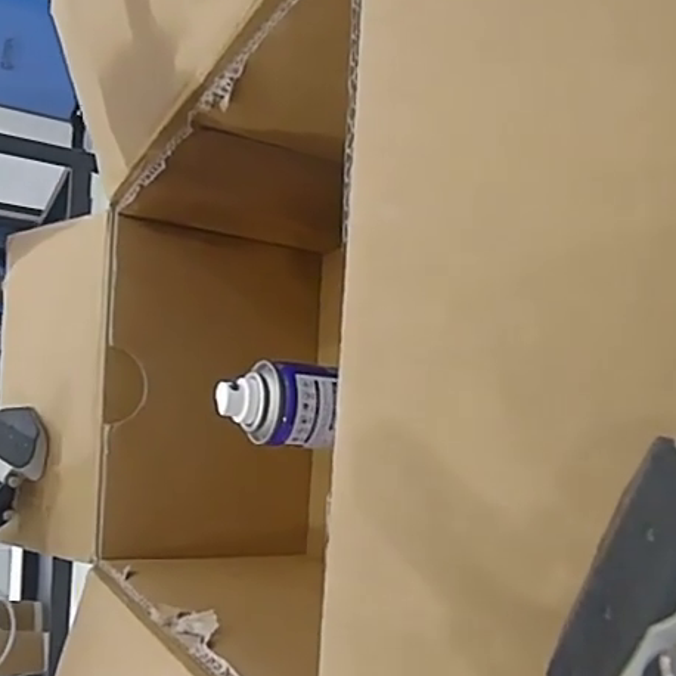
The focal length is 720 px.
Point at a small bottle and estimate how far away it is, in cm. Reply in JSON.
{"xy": [281, 403], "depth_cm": 35.4}
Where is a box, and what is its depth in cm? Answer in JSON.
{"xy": [589, 139], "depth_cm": 13.6}
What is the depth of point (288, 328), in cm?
50.3
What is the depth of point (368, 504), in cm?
17.8
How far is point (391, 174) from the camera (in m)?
0.17
